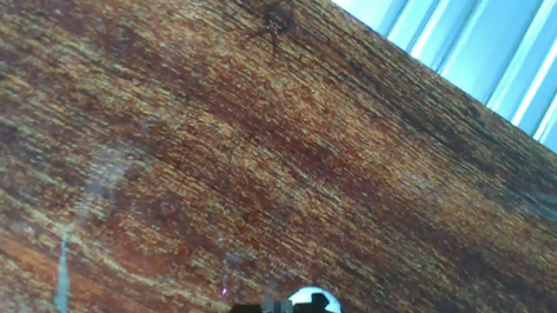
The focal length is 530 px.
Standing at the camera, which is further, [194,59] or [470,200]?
[470,200]

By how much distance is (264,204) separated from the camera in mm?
295

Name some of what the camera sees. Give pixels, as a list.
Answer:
- soccer ball (311,301)

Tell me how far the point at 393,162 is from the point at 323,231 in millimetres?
58

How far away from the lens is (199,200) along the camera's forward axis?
0.288 meters

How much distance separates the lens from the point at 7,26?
26.4 centimetres

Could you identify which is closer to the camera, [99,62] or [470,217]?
[99,62]

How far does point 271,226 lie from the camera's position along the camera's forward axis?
297 millimetres

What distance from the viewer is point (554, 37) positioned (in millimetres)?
333

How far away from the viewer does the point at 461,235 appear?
1.060 feet

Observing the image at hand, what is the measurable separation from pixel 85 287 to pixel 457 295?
215 millimetres

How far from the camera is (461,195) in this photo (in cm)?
32.2

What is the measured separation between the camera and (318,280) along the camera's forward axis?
30.5 cm

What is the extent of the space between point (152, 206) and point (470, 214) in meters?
0.189

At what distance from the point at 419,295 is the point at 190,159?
0.523 feet

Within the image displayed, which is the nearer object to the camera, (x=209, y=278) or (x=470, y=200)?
(x=209, y=278)

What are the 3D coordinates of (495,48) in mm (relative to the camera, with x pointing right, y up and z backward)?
(132, 66, -324)

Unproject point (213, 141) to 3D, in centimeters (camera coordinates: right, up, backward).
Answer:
(-3.5, 0.8, -28.8)
